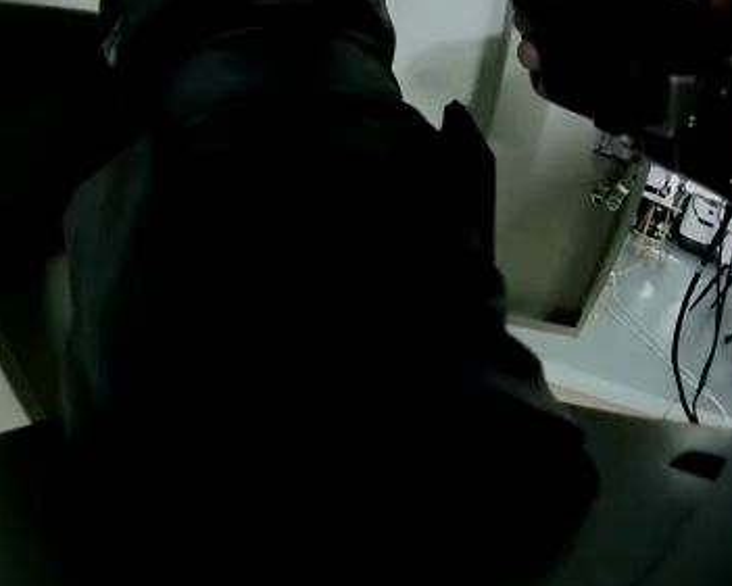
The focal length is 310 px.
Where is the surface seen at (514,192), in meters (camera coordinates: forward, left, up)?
(0.256, -0.132, 0.083)

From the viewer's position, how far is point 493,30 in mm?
188

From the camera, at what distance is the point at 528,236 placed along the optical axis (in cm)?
27.3

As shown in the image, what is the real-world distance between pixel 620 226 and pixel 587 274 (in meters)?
0.06

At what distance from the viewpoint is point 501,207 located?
262mm

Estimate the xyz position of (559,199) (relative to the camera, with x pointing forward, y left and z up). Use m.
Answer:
(0.254, -0.176, 0.077)

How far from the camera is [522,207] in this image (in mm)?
261

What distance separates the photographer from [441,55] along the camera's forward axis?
0.20m

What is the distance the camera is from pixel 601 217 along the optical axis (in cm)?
25.9

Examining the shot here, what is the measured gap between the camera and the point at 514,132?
0.23 m

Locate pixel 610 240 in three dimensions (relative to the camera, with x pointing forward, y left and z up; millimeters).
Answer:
(267, -238, 40)

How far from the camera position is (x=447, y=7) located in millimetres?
184

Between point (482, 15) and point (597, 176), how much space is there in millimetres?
171

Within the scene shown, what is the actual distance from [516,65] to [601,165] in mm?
118

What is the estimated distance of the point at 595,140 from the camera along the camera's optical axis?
22.6 cm
